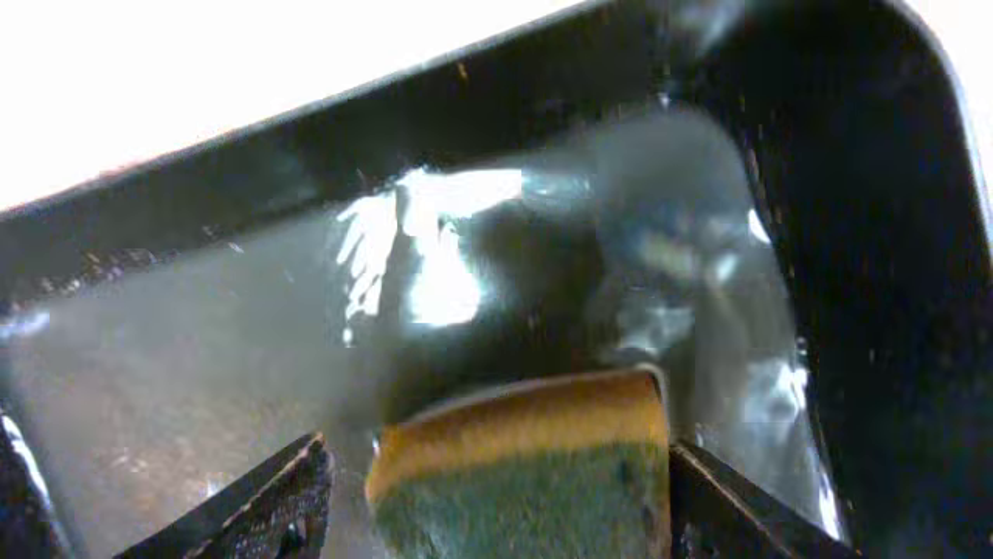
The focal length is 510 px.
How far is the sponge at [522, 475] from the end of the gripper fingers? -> 0.4in
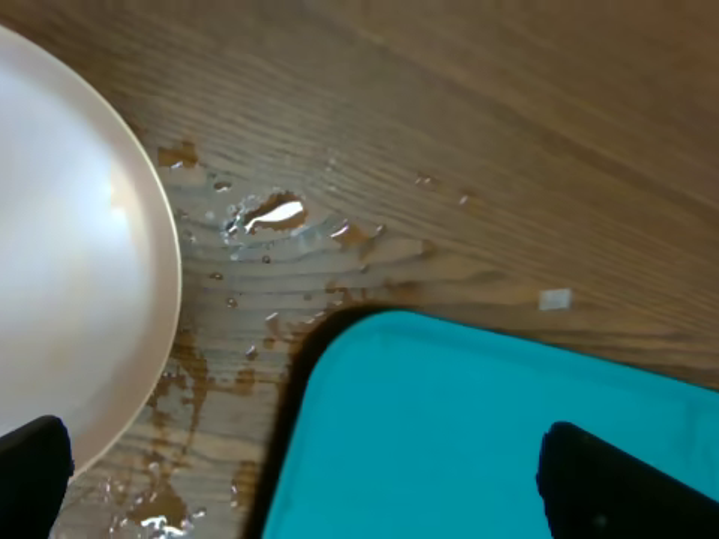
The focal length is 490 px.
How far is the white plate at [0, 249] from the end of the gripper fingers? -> 6.3in
